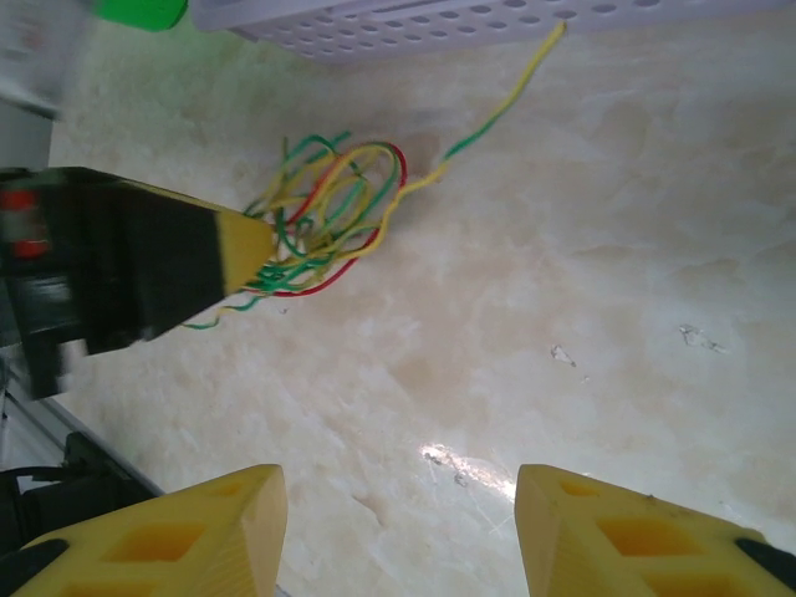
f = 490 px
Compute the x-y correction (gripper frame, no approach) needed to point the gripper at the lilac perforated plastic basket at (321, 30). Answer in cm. 3.7 cm to the left; 8.9 cm up
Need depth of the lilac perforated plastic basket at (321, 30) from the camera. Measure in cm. 23.8 cm
